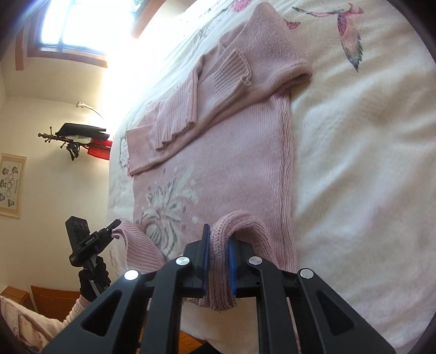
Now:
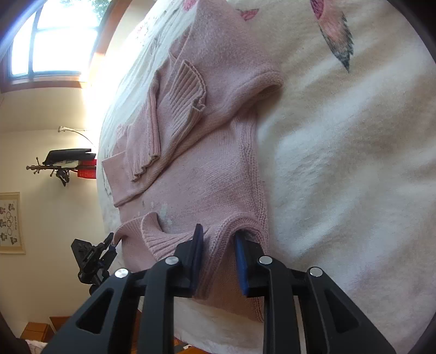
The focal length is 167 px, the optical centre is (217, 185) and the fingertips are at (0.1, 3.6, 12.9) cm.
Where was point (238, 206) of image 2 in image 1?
[268, 158]
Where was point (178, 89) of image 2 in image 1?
[225, 70]
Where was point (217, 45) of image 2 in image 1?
[266, 41]
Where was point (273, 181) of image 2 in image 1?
[301, 137]
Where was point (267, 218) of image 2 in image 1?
[292, 166]
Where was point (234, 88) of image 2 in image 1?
[277, 72]
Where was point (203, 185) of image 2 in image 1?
[238, 144]
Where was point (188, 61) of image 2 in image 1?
[239, 50]
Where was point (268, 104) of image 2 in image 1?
[300, 88]
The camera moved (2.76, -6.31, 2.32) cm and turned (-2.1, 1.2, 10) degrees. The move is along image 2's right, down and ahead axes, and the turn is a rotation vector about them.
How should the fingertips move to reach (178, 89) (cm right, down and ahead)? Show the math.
Same point in image 1: (225, 70)
Lens distortion: too large to triangulate
Depth ≈ 19.0 cm
Right of the camera ≈ -5.2 cm
Down from the camera ≈ -12.6 cm
From the fingertips = (right, down, depth) - fingertips = (-5.2, -12.6, 19.0) - (0.1, 3.6, 12.9) = (-5.3, -16.2, 6.1) cm
Would the fingertips close on that exact spot? no
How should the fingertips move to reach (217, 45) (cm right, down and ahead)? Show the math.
Same point in image 1: (266, 41)
Lens distortion: too large to triangulate
Depth ≈ 12.4 cm
Right of the camera ≈ -0.1 cm
Down from the camera ≈ -14.0 cm
From the fingertips = (right, down, depth) - fingertips = (-0.1, -14.0, 12.4) - (0.1, 3.6, 12.9) = (-0.2, -17.6, -0.5) cm
Would the fingertips close on that exact spot? no
